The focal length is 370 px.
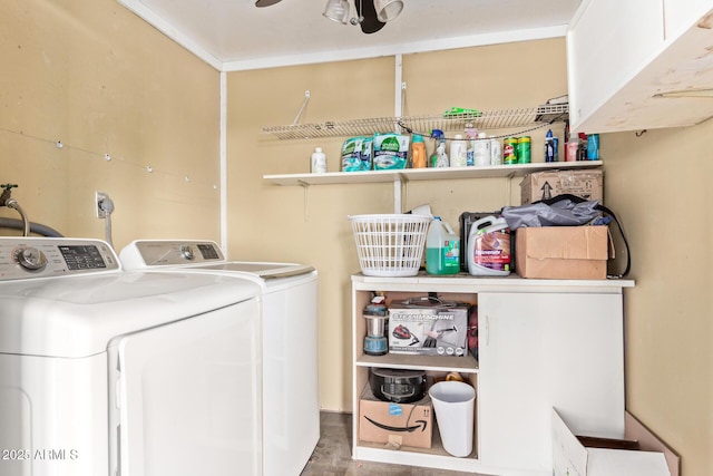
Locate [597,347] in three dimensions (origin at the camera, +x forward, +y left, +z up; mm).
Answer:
(1656, -1083, -490)

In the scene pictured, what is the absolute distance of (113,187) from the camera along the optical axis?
175 centimetres

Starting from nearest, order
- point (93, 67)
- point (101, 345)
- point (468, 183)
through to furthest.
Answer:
point (101, 345)
point (93, 67)
point (468, 183)

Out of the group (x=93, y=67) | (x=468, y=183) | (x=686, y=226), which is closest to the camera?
(x=686, y=226)

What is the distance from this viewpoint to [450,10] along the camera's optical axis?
6.60ft

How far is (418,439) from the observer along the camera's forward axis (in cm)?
189

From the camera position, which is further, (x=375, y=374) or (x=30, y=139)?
(x=375, y=374)

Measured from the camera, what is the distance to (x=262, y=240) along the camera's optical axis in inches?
101

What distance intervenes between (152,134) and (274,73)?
3.18 feet

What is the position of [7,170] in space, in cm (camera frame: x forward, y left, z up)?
(132, 125, 24)

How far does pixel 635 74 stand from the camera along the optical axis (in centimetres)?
91

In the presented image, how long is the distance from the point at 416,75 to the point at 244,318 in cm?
186

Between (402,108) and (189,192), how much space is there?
1.44 meters

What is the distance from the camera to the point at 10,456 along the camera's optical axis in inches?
28.5

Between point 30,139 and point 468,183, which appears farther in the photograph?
point 468,183

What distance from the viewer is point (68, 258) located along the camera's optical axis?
1.27 meters

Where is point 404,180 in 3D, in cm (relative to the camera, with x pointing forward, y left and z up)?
(232, -31, 37)

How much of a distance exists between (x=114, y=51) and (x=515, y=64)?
2168 millimetres

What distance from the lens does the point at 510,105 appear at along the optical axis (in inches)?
87.5

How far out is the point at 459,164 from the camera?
7.04 ft

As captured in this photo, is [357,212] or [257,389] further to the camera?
[357,212]

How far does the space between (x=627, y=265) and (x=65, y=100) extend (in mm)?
2512

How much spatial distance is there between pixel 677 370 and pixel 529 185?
1025 millimetres
